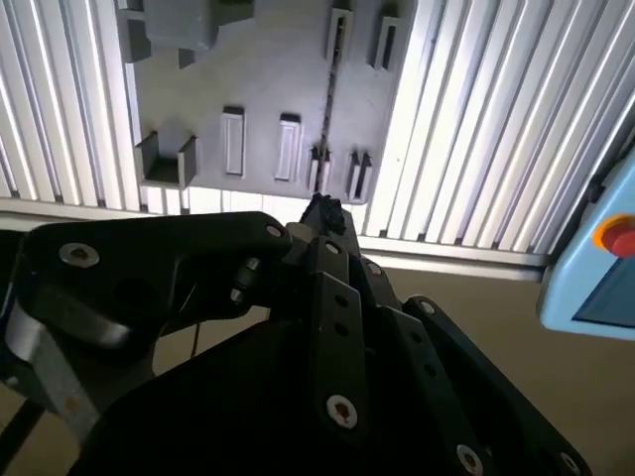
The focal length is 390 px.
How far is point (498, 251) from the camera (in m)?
0.410
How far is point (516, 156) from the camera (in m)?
0.355
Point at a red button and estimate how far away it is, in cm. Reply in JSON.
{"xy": [618, 237], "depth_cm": 33.4}
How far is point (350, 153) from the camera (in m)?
0.343
